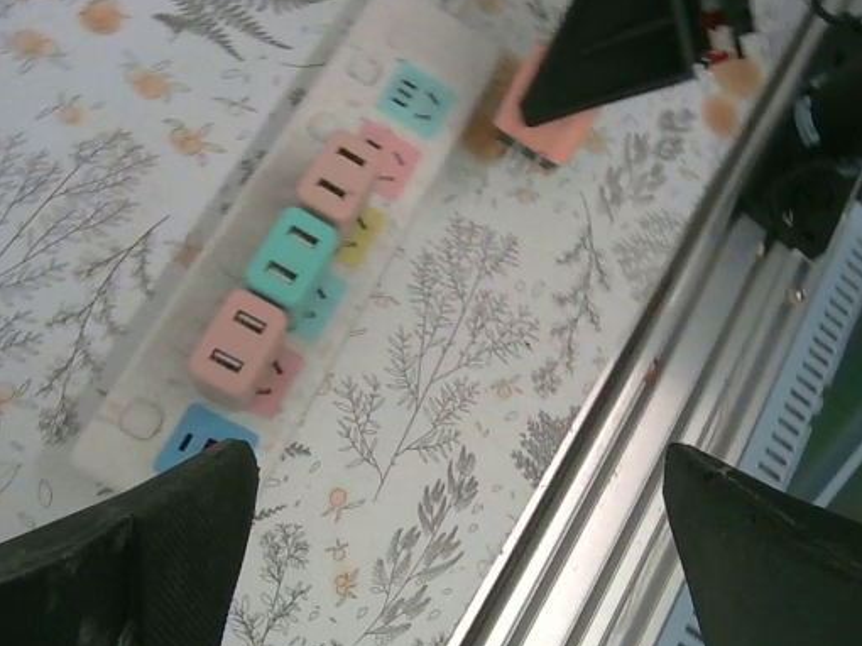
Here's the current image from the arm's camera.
Measuring sideways from the blue USB block @ x=291, y=261, which edge of the frame, left or right, could a ruler reach in the shortest distance? left
Which way should I slide the crop box to centre the blue USB block @ x=291, y=261, left or right? left
If the image is covered over from the top downward, is the power strip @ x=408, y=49 hidden before the blue USB block @ x=291, y=261? yes
